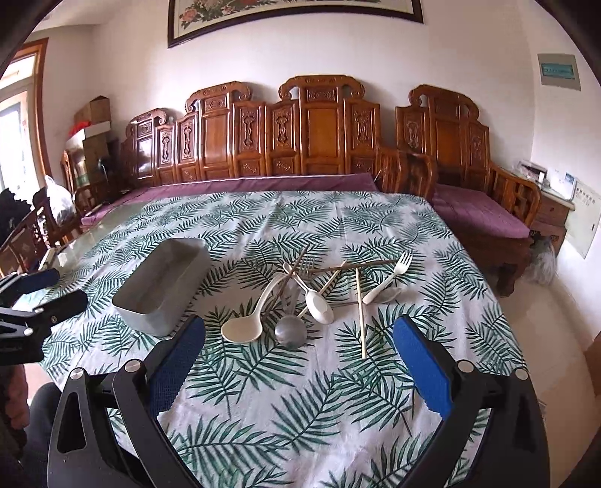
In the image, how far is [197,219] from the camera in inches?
25.46

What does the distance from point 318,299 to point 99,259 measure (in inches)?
25.08

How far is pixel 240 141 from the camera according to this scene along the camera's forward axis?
1334 mm

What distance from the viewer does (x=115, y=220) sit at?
72.7cm

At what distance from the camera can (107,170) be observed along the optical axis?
1.309 metres

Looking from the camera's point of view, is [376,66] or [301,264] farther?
[376,66]

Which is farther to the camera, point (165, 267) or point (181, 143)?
point (181, 143)

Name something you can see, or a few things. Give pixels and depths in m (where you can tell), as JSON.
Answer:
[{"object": "small green-lettered panel", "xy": [559, 71]}, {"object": "white fork", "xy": [378, 289], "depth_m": 0.360}, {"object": "table", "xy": [301, 394], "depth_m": 0.234}, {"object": "pale chopstick", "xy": [361, 315], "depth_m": 0.320}, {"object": "smaller white spoon", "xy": [319, 306], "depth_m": 0.332}, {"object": "grey metal spoon", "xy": [290, 331], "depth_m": 0.302}]

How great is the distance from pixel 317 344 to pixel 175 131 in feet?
5.774

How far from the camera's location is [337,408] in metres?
0.216

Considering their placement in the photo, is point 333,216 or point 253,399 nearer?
point 253,399

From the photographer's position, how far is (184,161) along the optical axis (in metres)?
1.433

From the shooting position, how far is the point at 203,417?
20.3cm

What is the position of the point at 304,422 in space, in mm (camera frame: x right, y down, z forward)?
(5, 185, 204)

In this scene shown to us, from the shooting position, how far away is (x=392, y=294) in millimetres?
359

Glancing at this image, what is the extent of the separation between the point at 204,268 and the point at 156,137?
5.402 ft

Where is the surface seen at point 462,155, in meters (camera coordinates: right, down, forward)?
(1.038, -0.621, 1.108)

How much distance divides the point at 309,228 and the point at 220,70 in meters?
1.441
